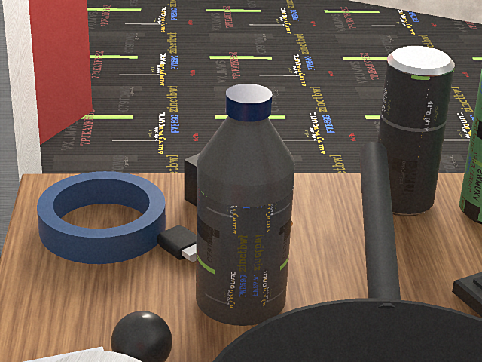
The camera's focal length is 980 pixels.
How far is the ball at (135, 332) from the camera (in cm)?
63.1
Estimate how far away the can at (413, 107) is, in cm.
80.7
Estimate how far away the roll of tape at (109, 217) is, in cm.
75.6
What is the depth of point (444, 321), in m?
0.633
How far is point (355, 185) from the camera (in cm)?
86.0
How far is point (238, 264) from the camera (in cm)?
65.9
